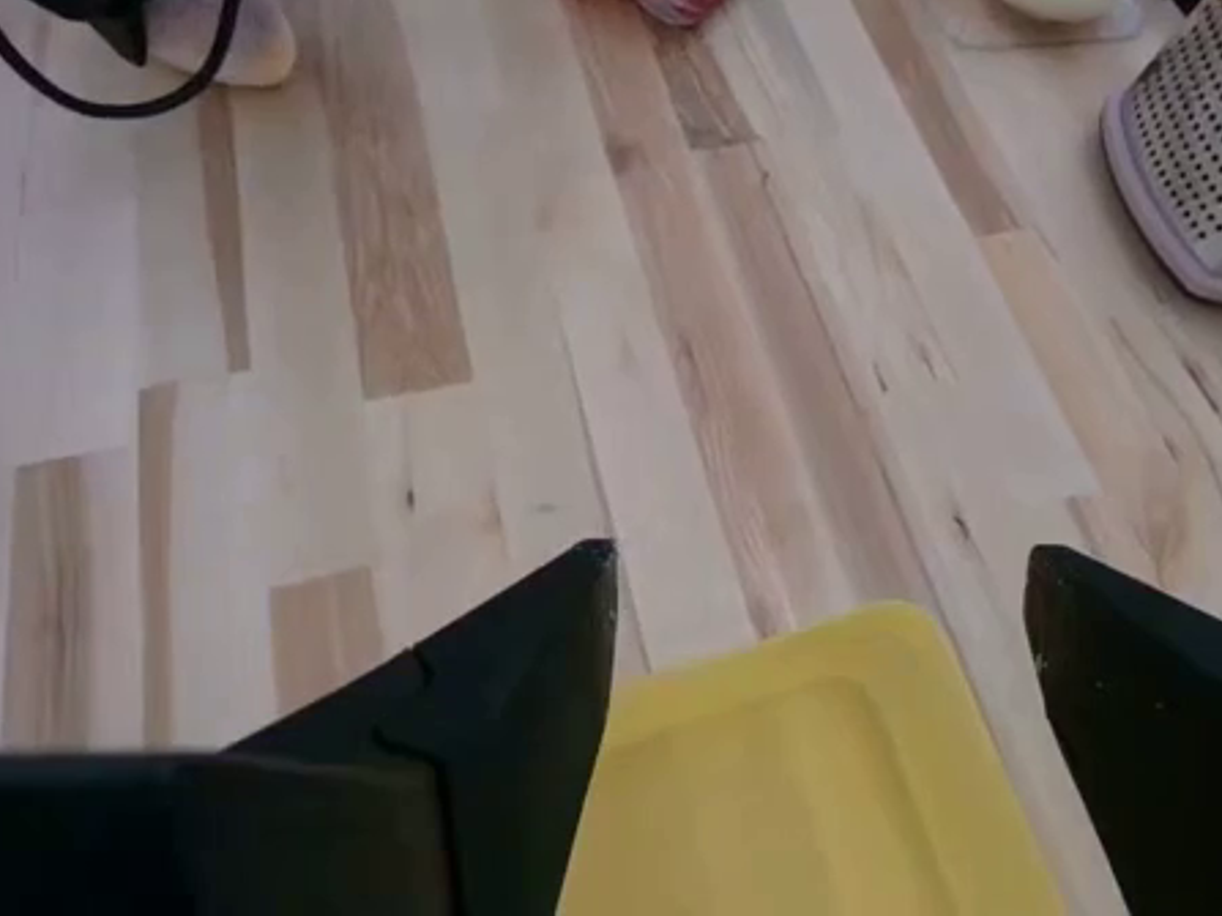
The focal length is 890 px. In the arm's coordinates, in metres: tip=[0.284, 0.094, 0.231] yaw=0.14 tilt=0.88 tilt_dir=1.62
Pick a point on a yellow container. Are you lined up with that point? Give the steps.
Yellow container: pixel (805, 794)
Where the gripper would land if lowered vertically: (695, 812)
Offset right in the picture ≈ 0.040 m
Offset up in the picture ≈ 0.007 m
Picture right, in the arm's axes = (cos(yaw), sin(yaw)) = (cos(0.14), sin(0.14)) = (0.990, 0.140)
Picture up, in the arm's axes = (-sin(yaw), cos(yaw)) = (-0.140, 0.990)
Move = offset right * picture right + offset up * picture up = 0.040 * (0.990, 0.140) + 0.007 * (-0.140, 0.990) = (0.039, 0.013) m
Goal = tip + move = (0.284, 0.094) + (0.039, 0.013) = (0.323, 0.107) m
Distance to move = sqrt(0.039^2 + 0.013^2) = 0.041 m
Lined up (within 0.02 m)? 0.041 >= 0.02, so no
